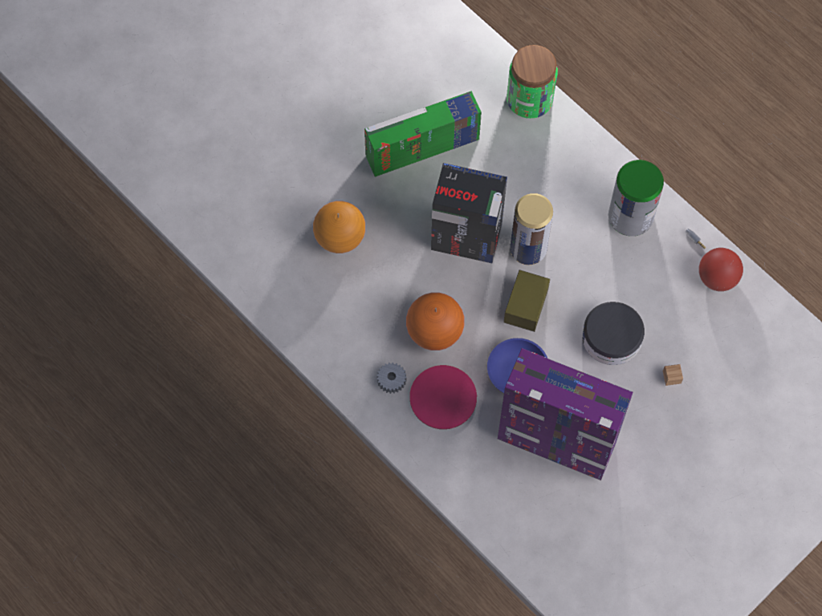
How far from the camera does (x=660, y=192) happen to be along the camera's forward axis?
2581 millimetres

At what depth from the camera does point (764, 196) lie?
11.496 ft

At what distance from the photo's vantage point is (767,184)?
3.514m

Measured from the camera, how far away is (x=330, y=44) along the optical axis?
280.4 cm

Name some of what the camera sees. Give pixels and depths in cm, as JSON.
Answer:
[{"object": "jar", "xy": [531, 82], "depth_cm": 265.9}, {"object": "cube", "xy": [673, 374], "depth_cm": 258.2}]

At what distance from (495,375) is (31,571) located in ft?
3.497

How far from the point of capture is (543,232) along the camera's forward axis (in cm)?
256.7

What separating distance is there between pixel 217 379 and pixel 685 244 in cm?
103.3

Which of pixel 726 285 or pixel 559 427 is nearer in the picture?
pixel 559 427

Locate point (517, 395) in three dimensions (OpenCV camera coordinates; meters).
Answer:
(0.136, 0.112, 2.382)

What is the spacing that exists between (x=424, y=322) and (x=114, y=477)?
956 mm

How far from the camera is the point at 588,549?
251.1 centimetres

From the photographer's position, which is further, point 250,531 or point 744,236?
point 744,236

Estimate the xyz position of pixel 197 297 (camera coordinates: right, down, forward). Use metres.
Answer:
(-0.393, -0.020, 3.425)

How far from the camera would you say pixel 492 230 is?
2.565 meters

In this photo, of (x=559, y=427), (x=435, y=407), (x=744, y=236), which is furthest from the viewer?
(x=744, y=236)

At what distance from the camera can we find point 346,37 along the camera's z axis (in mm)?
2808

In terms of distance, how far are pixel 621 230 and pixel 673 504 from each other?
0.407 metres
